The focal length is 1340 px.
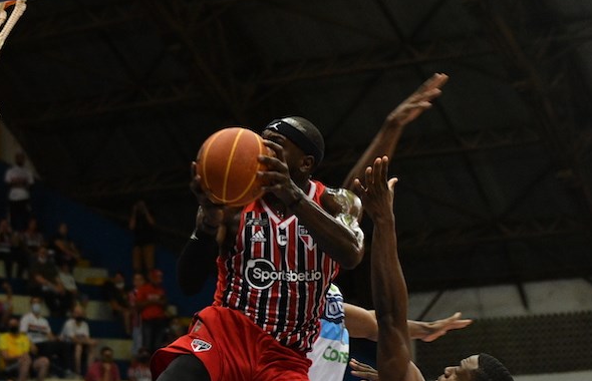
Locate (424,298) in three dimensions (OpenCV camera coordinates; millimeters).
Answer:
(2187, 1830, 22686)

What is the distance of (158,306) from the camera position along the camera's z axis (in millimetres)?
19181

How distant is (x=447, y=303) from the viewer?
2244cm

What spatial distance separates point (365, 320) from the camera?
7.10 meters

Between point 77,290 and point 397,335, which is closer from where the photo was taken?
point 397,335

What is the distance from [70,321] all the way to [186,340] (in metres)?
13.5

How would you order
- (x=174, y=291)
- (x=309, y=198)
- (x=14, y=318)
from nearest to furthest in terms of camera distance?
1. (x=309, y=198)
2. (x=14, y=318)
3. (x=174, y=291)

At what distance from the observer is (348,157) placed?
20364 mm

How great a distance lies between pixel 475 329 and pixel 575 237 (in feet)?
7.33

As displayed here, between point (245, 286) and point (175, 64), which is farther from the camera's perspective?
point (175, 64)

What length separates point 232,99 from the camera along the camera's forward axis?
64.3 feet

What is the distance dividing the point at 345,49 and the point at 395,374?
14.5 meters

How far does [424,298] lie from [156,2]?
7.53 m

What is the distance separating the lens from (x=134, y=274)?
21425mm

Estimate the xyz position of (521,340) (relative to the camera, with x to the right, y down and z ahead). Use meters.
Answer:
(3.62, 2.41, 21.53)

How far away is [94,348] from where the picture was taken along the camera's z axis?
18.8m

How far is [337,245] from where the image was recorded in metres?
4.98

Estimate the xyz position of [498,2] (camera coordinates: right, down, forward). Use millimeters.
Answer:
(2604, -2424, 17212)

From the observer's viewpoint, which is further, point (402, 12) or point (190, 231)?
point (190, 231)

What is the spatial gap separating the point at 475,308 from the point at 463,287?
0.43m

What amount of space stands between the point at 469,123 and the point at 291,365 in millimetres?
14988

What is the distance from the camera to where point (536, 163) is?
20.2m

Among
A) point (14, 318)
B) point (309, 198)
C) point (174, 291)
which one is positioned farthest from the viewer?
point (174, 291)
